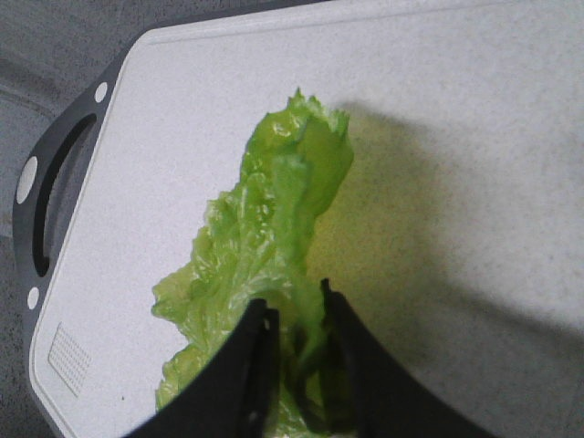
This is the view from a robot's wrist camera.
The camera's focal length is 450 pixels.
checking depth order, the point at x=351, y=296 or the point at x=94, y=419 nearer the camera? -> the point at x=351, y=296
checking depth order, the point at x=30, y=249 or the point at x=419, y=99 nearer the camera? -> the point at x=419, y=99
checking depth order, the point at x=28, y=221 or the point at x=564, y=79 nearer the camera? -> the point at x=564, y=79
